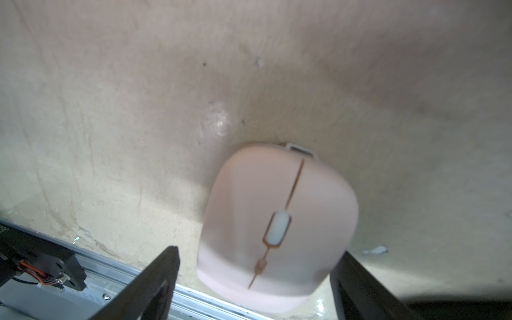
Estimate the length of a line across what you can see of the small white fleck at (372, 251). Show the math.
Actual size ≈ 1.0 cm
Opposite edges: (365, 254), (386, 248)
Size in the image = √((386 - 365)² + (254 - 248)²) = 22 px
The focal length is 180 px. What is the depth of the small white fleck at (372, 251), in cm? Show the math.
Distance = focal length × actual size / size in the image = 180 × 1.0 / 22 = 8.2 cm
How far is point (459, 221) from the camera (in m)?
0.071
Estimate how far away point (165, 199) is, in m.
0.107
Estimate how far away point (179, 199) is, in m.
0.104
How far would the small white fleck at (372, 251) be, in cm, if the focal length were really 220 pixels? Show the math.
Distance = focal length × actual size / size in the image = 220 × 1.0 / 22 = 10.0 cm
